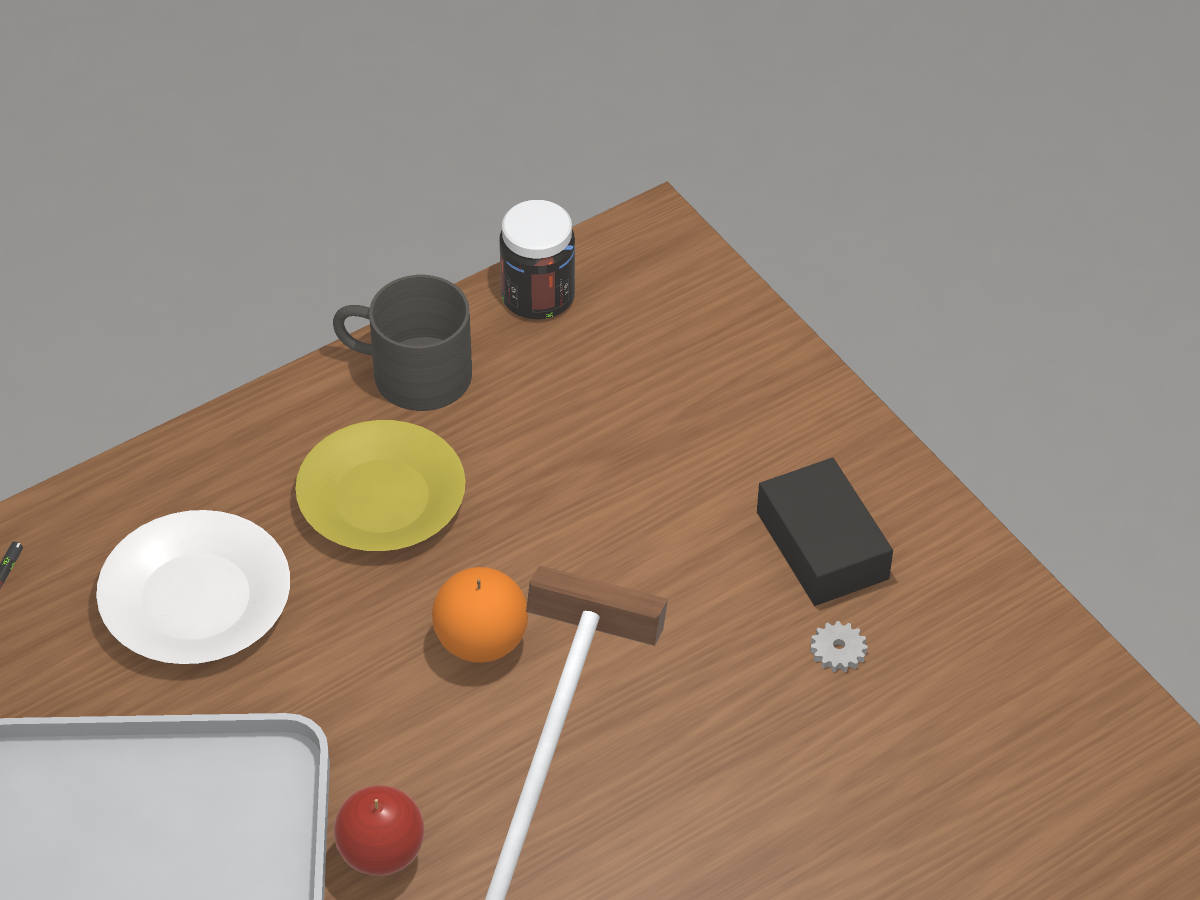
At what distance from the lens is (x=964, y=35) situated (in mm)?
4196

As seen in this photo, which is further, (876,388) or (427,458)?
(876,388)

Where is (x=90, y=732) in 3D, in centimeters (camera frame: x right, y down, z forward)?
(-40.4, 22.4, 225.6)

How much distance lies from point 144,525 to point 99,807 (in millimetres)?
269

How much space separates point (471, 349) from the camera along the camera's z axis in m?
2.530

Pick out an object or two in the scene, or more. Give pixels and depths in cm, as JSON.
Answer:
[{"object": "box", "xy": [824, 531], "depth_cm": 234.7}, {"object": "gear", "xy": [836, 655], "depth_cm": 230.8}]

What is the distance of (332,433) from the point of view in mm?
2441

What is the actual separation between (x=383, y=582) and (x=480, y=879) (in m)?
0.299

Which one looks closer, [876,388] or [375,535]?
[375,535]

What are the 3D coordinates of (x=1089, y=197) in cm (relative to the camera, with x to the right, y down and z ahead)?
(68.5, -35.4, 398.1)

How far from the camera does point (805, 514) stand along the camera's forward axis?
235.9cm

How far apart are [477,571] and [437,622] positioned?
52mm

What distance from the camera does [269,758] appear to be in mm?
2246

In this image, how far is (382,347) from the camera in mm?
2439

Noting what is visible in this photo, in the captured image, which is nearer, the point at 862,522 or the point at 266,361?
the point at 862,522

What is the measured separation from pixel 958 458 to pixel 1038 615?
1.339 m

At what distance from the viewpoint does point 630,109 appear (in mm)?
4090

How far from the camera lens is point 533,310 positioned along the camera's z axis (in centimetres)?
253.7
